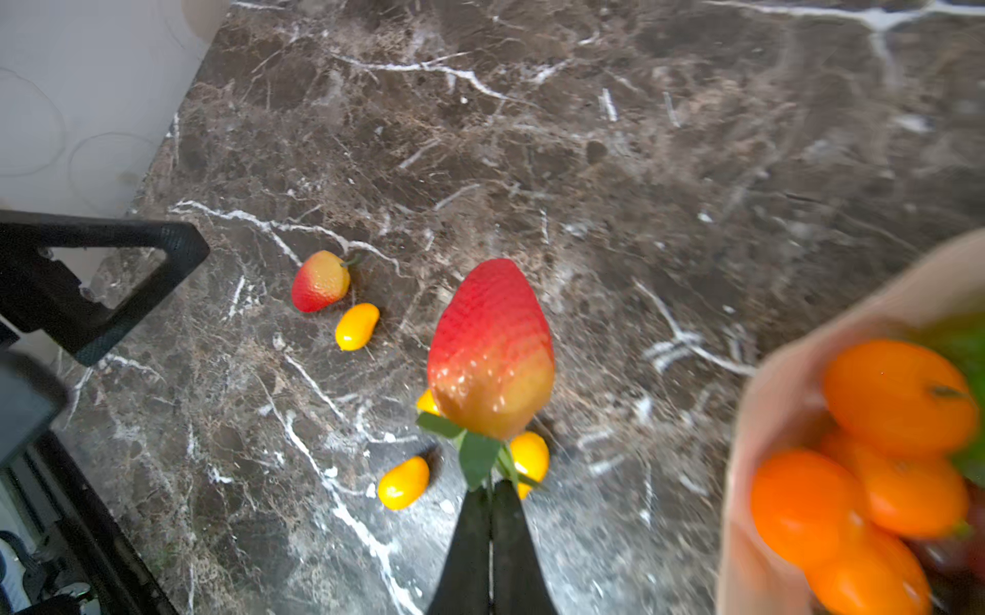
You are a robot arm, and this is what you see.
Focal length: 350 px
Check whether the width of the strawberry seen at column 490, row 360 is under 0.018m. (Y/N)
N

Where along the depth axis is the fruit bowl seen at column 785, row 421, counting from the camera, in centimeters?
16.1cm

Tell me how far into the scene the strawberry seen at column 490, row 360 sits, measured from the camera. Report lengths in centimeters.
8.9cm

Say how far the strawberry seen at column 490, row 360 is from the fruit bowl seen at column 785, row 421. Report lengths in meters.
0.160m

